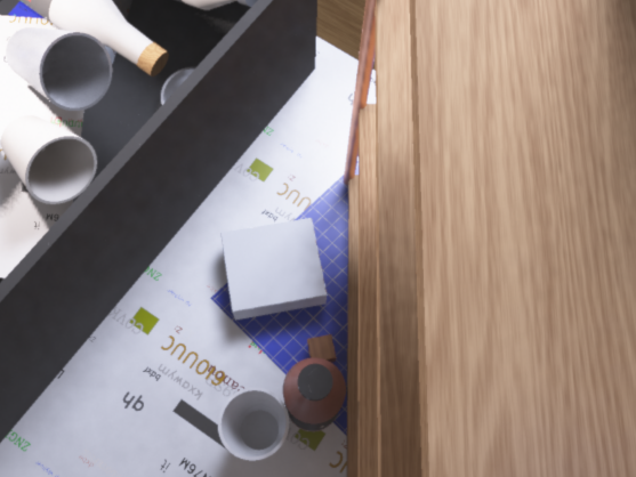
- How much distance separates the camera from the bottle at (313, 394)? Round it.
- Roughly 60cm.
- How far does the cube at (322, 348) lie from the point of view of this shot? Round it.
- Roughly 78cm.
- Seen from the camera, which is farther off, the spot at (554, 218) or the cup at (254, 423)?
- The cup at (254, 423).
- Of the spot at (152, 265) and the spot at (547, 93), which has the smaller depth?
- The spot at (547, 93).
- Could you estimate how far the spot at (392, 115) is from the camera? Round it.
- Roughly 49cm.
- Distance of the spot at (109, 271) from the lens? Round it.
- Roughly 74cm.
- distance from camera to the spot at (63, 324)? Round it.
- Roughly 72cm.
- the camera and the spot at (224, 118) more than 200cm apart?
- No.
